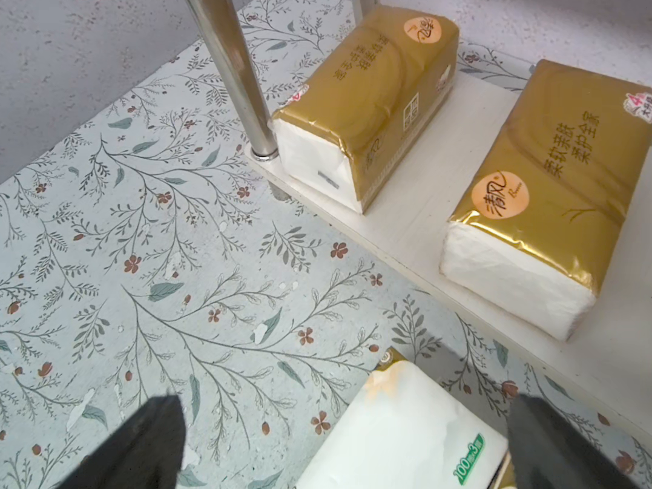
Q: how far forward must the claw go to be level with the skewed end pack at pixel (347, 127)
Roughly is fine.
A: 0.21 m.
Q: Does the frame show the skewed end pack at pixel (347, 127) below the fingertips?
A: No.
